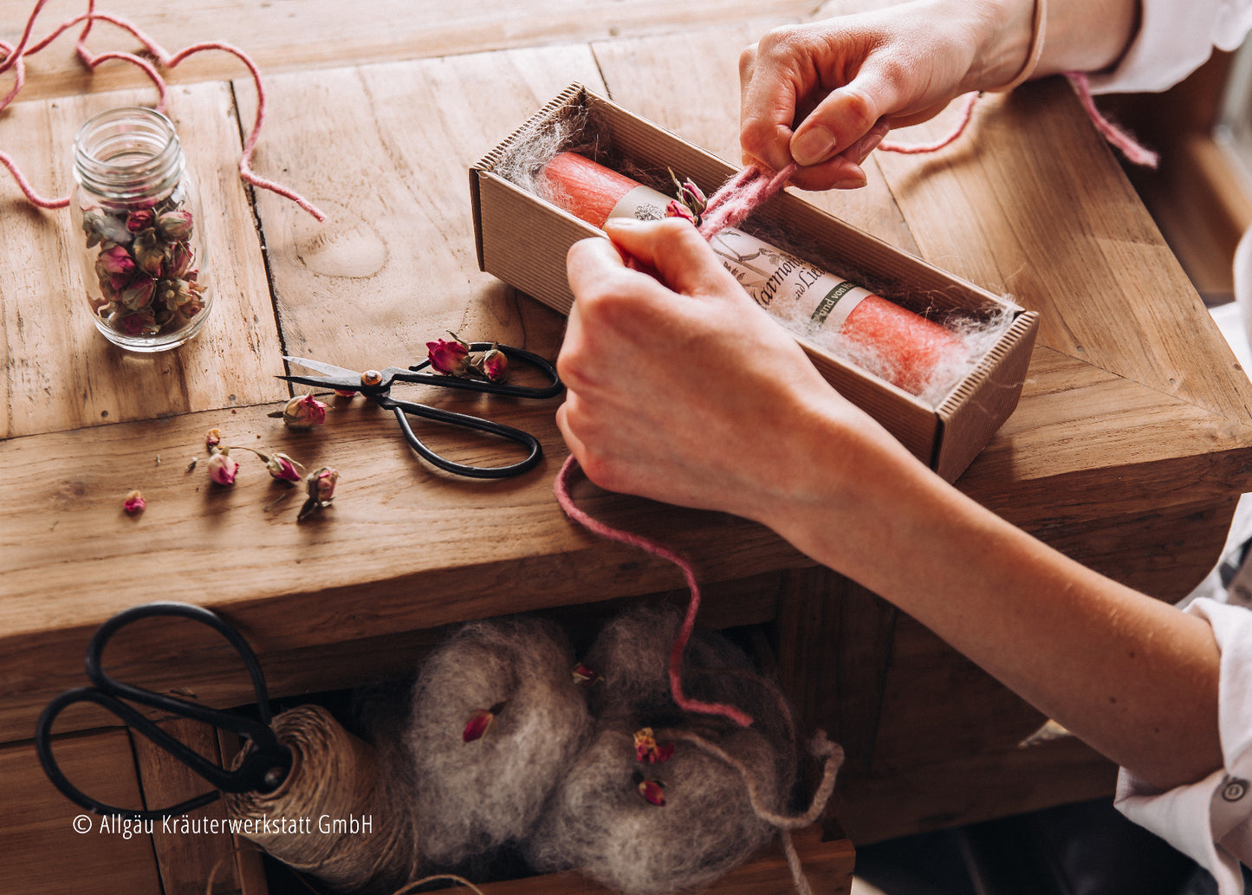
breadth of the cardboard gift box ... 0.060 metres
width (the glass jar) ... 0.049 metres
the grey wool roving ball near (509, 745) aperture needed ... 0.068 metres
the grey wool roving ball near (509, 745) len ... 0.105 metres
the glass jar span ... 0.099 metres
